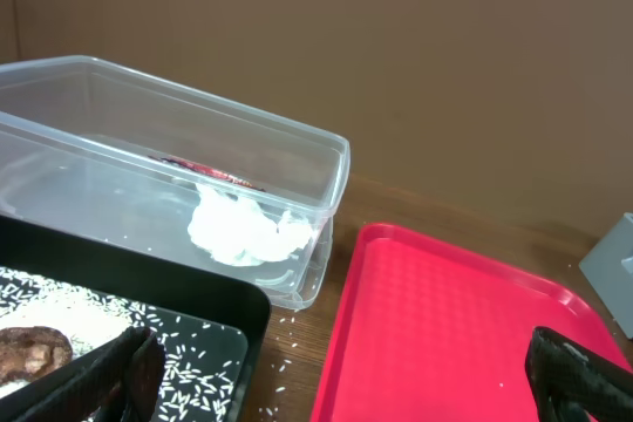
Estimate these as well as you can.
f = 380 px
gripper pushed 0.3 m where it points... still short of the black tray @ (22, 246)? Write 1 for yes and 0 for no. 0
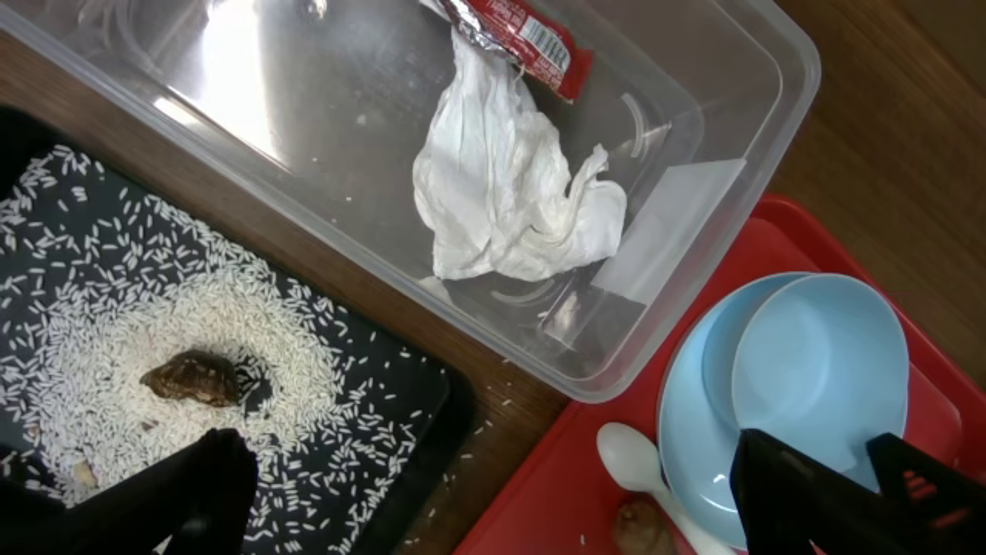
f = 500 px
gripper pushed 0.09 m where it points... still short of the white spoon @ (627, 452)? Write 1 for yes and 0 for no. 1
